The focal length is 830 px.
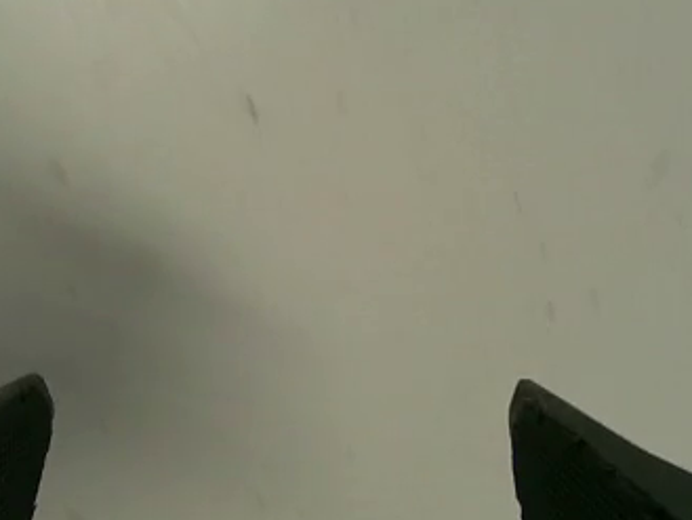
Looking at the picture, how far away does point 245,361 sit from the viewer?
0.932 ft

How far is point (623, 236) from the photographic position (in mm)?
335

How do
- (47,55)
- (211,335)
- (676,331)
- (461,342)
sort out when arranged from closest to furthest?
(47,55)
(211,335)
(461,342)
(676,331)

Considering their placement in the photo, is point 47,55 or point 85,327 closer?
point 47,55

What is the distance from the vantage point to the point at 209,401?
11.15 inches

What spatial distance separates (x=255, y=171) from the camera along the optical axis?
26.4cm

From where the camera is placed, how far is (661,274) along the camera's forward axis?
1.152 ft

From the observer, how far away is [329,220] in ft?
0.920

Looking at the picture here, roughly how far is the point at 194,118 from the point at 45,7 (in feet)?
0.170

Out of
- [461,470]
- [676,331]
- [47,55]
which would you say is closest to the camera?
[47,55]

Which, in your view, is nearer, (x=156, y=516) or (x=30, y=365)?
(x=30, y=365)

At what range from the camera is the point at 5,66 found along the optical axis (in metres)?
0.225

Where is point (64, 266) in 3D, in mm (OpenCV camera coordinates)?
(-86, 2, 248)

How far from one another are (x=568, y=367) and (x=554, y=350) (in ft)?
0.042

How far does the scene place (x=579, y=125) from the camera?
1.015 feet

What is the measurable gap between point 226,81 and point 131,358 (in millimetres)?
94

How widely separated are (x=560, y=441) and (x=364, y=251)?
0.175 meters

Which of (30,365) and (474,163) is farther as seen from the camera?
(474,163)

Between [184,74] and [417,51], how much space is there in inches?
3.06

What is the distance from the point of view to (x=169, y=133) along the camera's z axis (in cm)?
24.9

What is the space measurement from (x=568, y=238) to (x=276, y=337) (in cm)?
12.2

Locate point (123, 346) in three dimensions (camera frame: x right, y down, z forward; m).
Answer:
(-0.073, 0.028, 0.264)

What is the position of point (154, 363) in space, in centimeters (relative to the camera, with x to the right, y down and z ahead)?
(-6.4, 3.4, 27.1)
